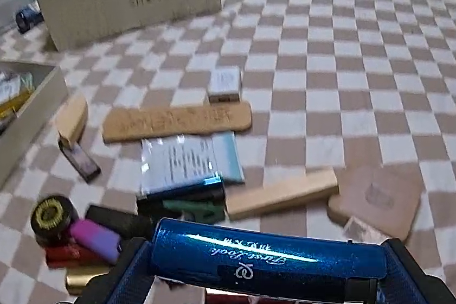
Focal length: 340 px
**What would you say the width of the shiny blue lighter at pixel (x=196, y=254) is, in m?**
Looks like 0.021 m.

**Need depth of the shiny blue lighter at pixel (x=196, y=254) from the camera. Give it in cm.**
10.2 cm or so.

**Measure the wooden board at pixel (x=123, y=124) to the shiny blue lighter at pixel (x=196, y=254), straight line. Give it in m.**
Straight line: 0.291 m.

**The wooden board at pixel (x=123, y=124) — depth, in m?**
The depth is 0.350 m.

